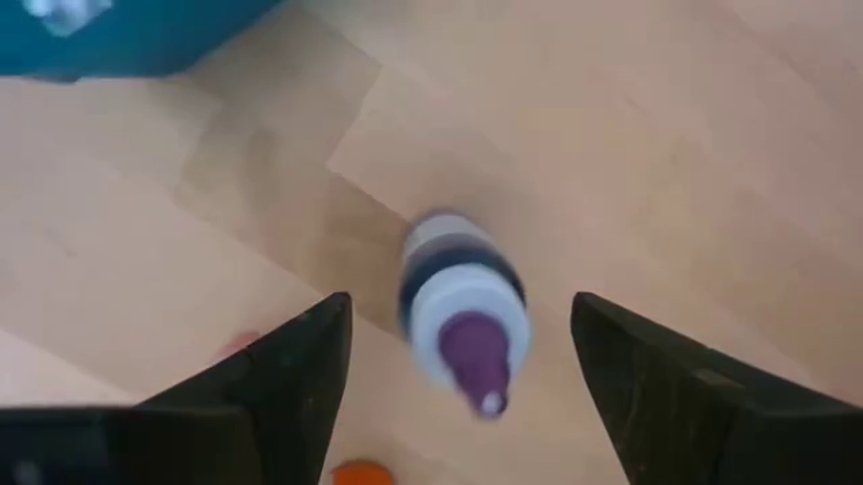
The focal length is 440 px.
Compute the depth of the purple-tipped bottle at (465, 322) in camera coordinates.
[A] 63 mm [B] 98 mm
B
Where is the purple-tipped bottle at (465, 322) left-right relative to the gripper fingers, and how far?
3 mm to the left.
